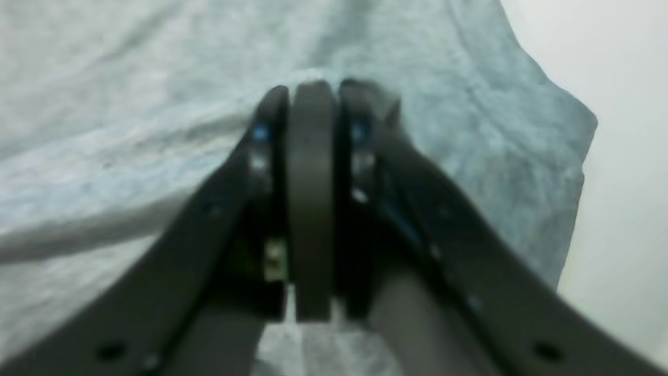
The depth of the spot at (532, 68) is 8.0 in.
The camera is separated from the spot at (529, 51) by 8.0 in.
Between the spot at (532, 68) and the spot at (654, 181), the distance is 2.3 in.
The spot at (486, 274) sits 2.7 in from the camera.
In camera coordinates, the spot at (654, 181) has a depth of 7.6 in.
The distance between the lens and the spot at (195, 89) is 9.0 in.
Taking depth into account, the spot at (464, 60) and the spot at (529, 51) are 1.0 in apart.
The spot at (195, 89) and the spot at (486, 274) are 7.2 in apart.
